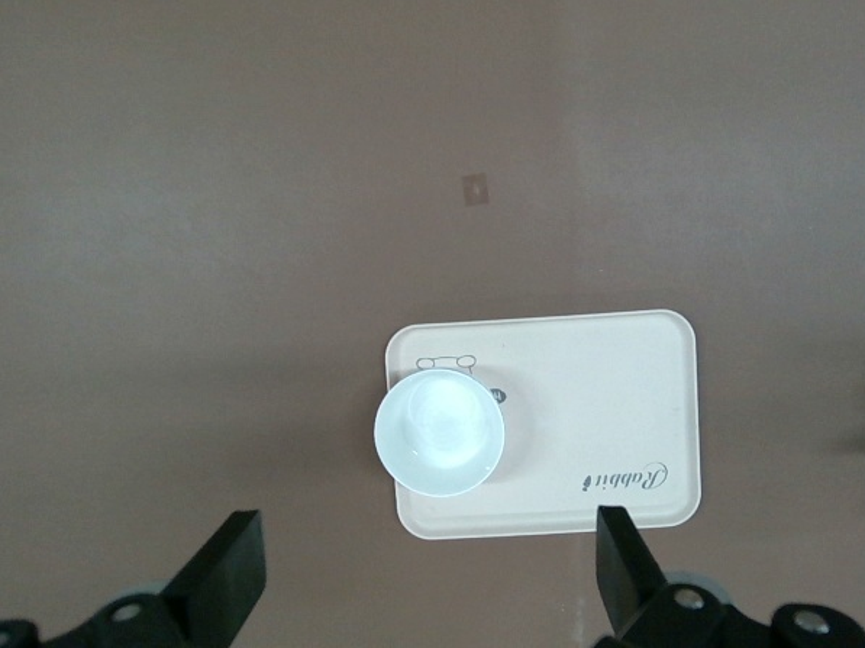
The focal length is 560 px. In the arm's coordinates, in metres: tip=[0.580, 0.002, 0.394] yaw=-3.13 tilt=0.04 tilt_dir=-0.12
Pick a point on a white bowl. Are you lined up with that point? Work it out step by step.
White bowl: at (439, 431)
Where the gripper would land: (475, 335)
Gap right in the picture ≈ -0.035 m
Gap up in the picture ≈ -0.092 m
Picture right, in the arm's axes = (cos(yaw), sin(yaw)) = (cos(-3.13), sin(-3.13)) = (-1.000, -0.012)
Picture up, in the arm's axes = (-sin(yaw), cos(yaw)) = (0.012, -1.000)
Move = gap right × picture right + gap up × picture up = -0.035 × (-1.000, -0.012) + (-0.092) × (0.012, -1.000) = (0.034, 0.092) m
Target = tip + move = (0.580, 0.002) + (0.034, 0.092) = (0.614, 0.094) m
Distance to move = √(0.034² + 0.092²) = 0.098 m
Lined up (within 0.02 m)? 0.098 ≥ 0.02, so no
